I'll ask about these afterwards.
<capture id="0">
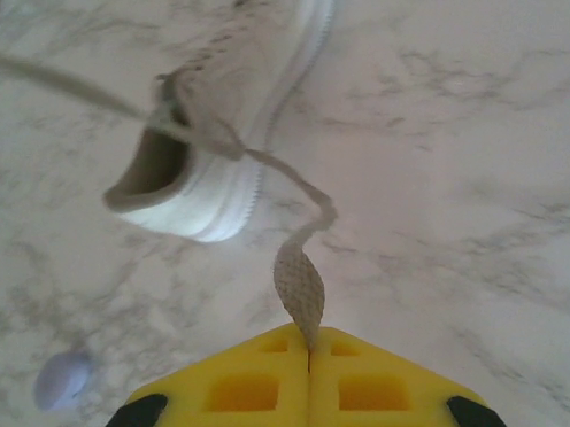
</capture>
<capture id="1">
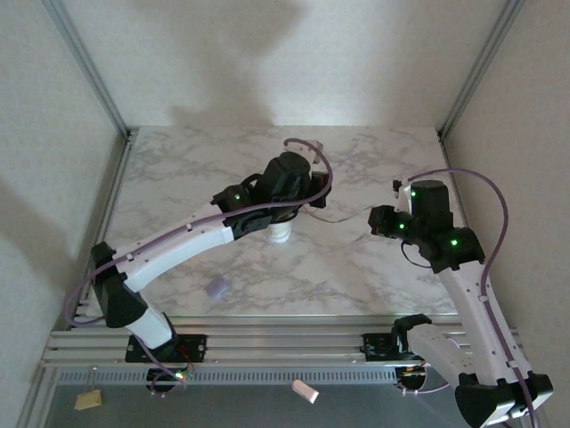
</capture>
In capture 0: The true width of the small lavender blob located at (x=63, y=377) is 5 centimetres.
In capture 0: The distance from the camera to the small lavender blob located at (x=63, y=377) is 43 centimetres.
